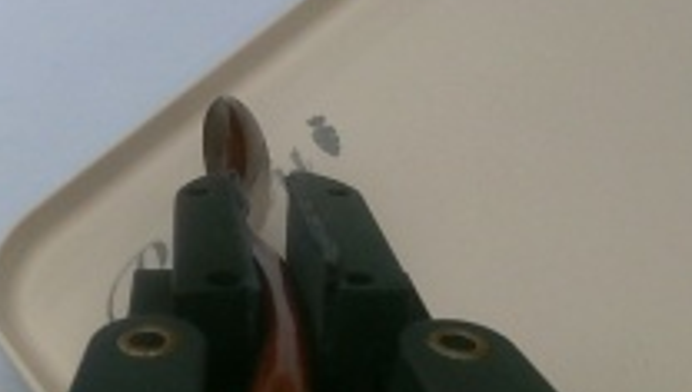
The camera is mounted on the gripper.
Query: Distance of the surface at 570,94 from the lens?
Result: Its depth is about 24.9 centimetres.
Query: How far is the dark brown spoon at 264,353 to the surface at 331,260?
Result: About 1.4 centimetres apart.
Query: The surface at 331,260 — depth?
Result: 9.0 centimetres from the camera.
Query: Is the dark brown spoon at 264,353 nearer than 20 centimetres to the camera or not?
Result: Yes.
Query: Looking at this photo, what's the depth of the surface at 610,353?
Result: Somewhere near 19.3 centimetres.
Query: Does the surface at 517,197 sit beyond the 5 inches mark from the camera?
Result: Yes.
